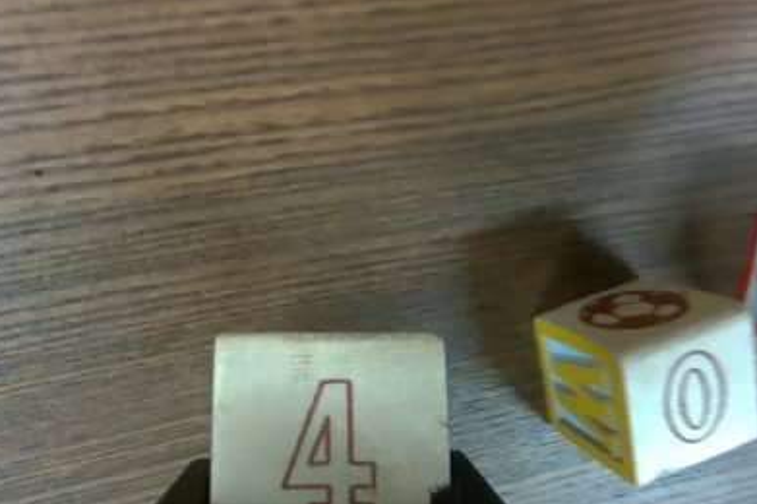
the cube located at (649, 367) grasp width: 4.4 centimeters
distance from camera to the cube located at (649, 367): 11.6 centimeters
